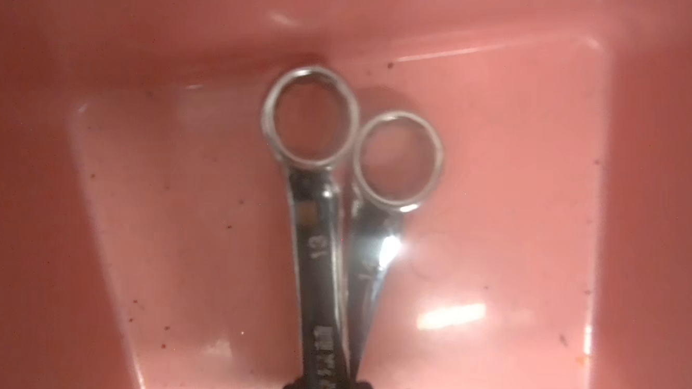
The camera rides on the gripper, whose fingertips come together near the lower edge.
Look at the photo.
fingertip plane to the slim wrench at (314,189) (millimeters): 17
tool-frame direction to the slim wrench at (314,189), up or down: up
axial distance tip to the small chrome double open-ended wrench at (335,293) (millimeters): 8
